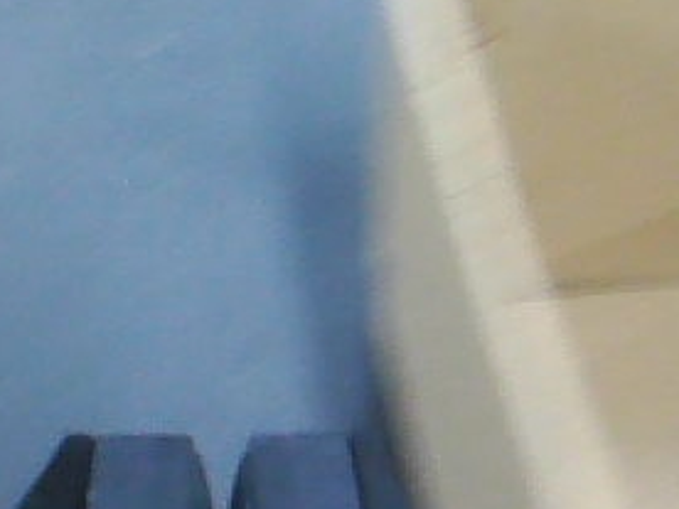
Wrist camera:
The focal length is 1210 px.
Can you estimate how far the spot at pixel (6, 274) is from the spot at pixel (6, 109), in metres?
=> 0.11 metres
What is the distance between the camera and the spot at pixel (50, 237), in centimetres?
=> 55 centimetres
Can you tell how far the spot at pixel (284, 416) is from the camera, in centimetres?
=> 48 centimetres
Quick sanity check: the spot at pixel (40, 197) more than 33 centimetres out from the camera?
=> Yes
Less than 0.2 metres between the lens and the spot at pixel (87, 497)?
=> Yes
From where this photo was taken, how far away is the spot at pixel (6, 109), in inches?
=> 23 inches
